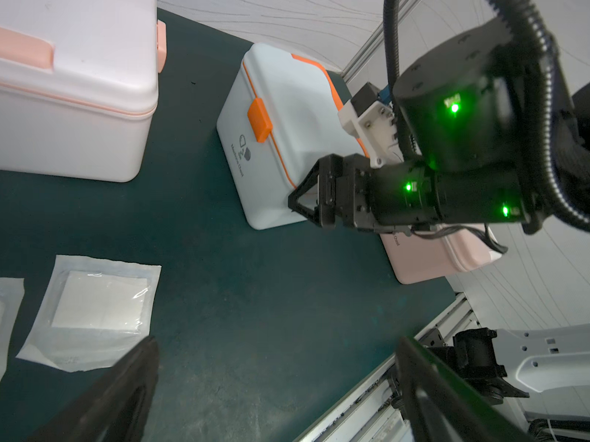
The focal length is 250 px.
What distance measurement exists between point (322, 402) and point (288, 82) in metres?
0.406

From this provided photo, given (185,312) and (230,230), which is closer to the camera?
(185,312)

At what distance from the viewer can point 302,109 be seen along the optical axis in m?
0.324

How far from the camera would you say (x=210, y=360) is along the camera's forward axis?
0.283 m

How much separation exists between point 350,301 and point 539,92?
0.375 m

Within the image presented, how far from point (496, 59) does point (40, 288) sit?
0.381 m

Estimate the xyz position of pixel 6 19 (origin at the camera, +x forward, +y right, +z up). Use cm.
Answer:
(14.6, -19.2, 12.5)

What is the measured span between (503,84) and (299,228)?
1.099ft

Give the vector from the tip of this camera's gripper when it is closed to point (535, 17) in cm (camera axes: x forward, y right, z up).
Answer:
(1.7, 11.2, 13.1)

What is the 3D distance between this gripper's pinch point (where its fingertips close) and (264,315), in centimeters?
26.0

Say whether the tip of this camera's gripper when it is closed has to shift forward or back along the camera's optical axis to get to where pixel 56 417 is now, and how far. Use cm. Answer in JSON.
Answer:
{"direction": "back", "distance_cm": 3.9}

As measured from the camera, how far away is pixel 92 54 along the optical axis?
173mm

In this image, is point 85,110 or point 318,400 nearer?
point 85,110

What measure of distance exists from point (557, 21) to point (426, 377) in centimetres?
77.3

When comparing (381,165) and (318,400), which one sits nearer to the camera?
(381,165)

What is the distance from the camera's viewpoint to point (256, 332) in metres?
0.327

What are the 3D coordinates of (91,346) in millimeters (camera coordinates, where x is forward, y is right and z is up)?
(224, -195, -112)

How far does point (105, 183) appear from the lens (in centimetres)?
28.7

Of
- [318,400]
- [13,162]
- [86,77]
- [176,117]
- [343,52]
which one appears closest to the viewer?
[86,77]

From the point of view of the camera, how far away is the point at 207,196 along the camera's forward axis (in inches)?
14.22

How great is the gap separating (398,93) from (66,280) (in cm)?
32.9

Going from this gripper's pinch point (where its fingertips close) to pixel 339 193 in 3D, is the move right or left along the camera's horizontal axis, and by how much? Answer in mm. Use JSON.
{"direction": "right", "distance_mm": 46}

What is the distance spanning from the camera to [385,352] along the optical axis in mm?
444

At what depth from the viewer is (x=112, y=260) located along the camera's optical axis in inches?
10.25

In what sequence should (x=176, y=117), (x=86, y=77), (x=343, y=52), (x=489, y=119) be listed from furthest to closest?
(x=343, y=52) → (x=176, y=117) → (x=86, y=77) → (x=489, y=119)

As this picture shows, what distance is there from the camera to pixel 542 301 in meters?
0.586

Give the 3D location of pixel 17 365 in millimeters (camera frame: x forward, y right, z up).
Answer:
(195, -236, -115)
